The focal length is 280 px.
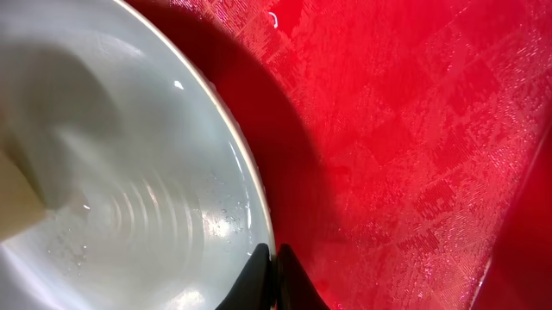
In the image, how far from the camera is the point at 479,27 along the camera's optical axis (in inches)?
2.87

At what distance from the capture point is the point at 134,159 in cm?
11.3

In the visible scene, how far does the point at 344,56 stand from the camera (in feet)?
0.273

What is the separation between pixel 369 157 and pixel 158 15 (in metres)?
0.085

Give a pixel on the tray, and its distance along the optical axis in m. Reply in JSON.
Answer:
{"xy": [414, 128], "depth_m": 0.084}

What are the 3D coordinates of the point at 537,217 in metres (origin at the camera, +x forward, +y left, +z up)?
(0.081, -0.077, -0.018)

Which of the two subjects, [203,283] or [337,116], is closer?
[337,116]

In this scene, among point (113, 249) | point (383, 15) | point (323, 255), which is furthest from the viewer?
point (113, 249)

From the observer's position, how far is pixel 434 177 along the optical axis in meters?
0.087

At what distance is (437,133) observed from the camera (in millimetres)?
83

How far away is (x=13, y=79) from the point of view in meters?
0.116

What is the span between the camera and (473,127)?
3.14 inches

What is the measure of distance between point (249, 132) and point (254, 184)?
1.9 cm

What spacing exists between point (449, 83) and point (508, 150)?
26mm

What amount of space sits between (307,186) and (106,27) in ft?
0.295

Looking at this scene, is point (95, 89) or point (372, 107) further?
point (95, 89)

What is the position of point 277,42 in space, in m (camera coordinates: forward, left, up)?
(0.087, -0.001, 0.035)

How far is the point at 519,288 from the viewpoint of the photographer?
0.087m
